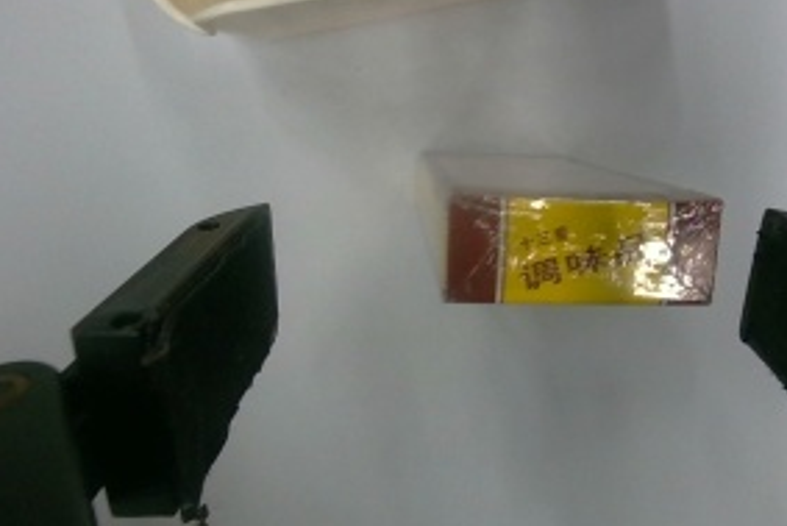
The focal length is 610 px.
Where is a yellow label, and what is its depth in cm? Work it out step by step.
Location: (588, 249)
Edges: (504, 250), (668, 250)
Size in pixels = 668 - 504 = 164 px
Physical size: about 3.5 cm
Distance from the camera = focal length * physical size / size in pixels = 610 * 3.5 / 164 = 13.0 cm
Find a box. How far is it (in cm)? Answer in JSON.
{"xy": [554, 232], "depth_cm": 12.5}
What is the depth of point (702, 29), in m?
0.25
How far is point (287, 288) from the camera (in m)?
0.25
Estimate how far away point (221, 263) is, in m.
0.08
